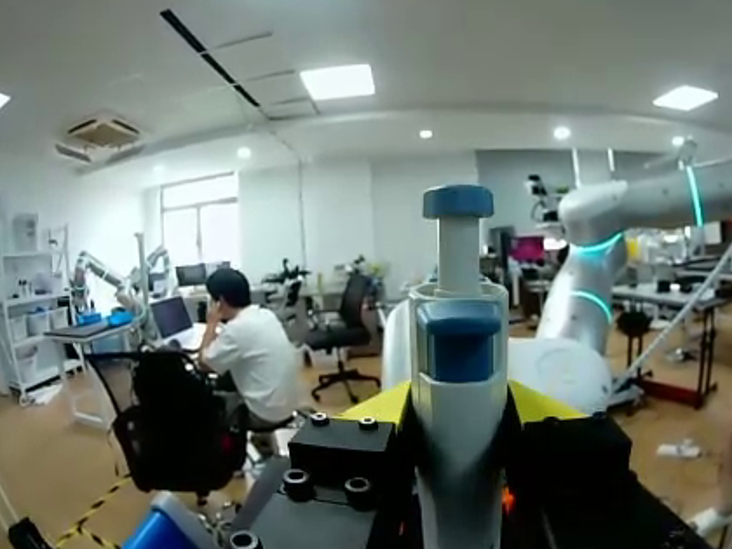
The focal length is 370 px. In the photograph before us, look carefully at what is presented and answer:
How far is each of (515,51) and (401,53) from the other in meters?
0.909

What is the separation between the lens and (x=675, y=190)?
40.8 cm

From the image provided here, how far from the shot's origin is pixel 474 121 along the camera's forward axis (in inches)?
151.13

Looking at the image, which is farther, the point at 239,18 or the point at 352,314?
the point at 352,314

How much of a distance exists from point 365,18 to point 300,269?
346.6 centimetres

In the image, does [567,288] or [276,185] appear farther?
[276,185]

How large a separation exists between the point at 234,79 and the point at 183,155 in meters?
1.962

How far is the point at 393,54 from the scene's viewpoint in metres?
2.521

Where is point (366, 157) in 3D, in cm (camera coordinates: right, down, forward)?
(-2.8, -169.2, 524.6)

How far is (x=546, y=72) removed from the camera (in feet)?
8.763

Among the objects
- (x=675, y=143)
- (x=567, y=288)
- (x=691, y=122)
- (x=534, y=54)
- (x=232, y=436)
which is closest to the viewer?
(x=567, y=288)

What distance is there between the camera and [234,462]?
3.916 feet

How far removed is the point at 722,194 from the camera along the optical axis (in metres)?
0.347

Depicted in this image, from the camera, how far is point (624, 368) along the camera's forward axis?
243.9 cm

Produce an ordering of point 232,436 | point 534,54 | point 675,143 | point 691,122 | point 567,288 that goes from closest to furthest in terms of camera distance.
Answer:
point 567,288
point 232,436
point 534,54
point 691,122
point 675,143

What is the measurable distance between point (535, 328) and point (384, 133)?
305.1 centimetres

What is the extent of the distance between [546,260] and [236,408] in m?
4.766

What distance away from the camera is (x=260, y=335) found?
1694mm

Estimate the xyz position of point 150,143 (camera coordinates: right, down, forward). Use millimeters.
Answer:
(-2778, -1487, 3838)

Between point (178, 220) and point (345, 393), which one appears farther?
point (178, 220)

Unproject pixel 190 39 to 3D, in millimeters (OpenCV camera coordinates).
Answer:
(-1288, -1482, 1915)

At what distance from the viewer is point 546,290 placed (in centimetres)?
411.3

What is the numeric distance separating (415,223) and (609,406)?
378.5 centimetres
